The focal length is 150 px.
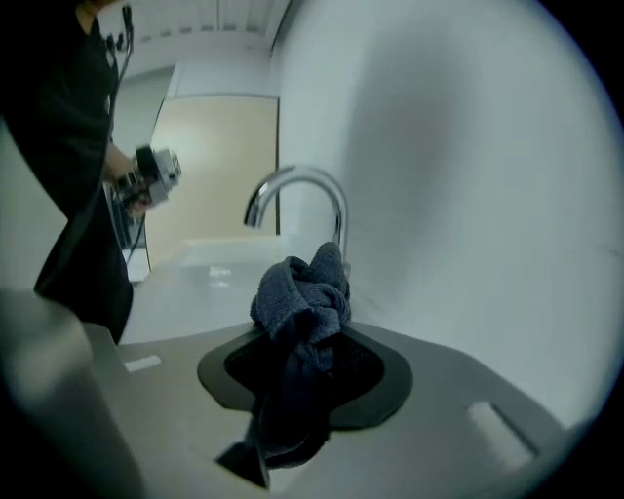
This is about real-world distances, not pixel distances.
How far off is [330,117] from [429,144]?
29.9cm

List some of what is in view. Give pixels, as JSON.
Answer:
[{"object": "bunched cloth", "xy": [300, 297]}]

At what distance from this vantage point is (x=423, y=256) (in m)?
0.154

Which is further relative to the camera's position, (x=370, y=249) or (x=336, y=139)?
(x=336, y=139)

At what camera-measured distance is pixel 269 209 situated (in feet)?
3.067

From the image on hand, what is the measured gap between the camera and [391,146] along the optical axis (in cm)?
17.8

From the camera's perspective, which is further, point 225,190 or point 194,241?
point 225,190

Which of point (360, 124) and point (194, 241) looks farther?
point (194, 241)

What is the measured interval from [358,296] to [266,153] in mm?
1010

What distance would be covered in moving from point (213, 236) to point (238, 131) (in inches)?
28.60

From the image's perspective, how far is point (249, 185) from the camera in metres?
0.871

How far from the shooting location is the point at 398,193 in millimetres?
183

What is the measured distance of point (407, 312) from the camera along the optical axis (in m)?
0.172

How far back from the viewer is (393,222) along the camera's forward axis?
0.195 meters

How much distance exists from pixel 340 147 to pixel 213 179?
2.841 feet

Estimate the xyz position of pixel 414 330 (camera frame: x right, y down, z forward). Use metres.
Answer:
(0.142, 0.116, 0.158)

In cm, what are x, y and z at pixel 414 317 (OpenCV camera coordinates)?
(13.9, 9.5, 16.0)

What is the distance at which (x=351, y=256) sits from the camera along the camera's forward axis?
29.8 cm
